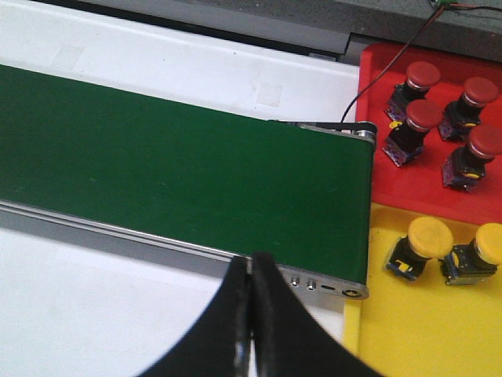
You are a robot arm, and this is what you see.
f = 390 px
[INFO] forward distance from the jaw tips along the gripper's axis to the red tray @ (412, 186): 12.5 inches
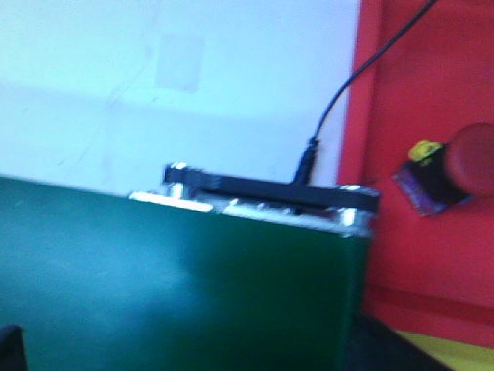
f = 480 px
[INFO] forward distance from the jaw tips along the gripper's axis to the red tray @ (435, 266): 7.3 inches
